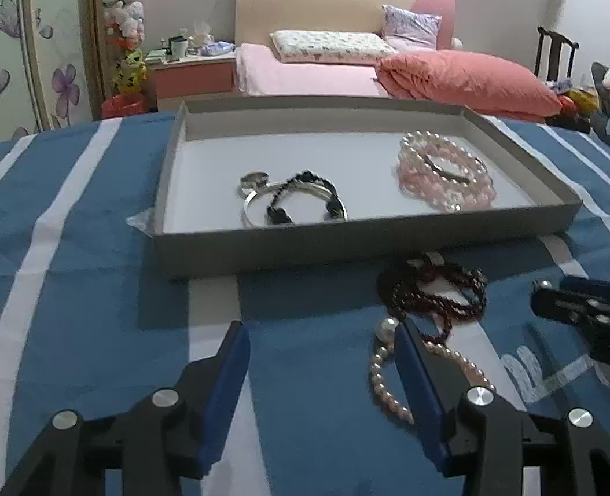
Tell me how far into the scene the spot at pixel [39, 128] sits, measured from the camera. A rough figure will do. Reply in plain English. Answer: 1141 millimetres or so.
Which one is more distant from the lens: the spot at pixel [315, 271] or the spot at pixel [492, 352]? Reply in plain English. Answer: Farther: the spot at pixel [315, 271]
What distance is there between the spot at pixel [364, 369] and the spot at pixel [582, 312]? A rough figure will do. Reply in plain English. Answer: Straight line: 120 millimetres.
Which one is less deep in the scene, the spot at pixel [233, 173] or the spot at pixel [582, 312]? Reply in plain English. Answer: It looks like the spot at pixel [582, 312] is nearer.
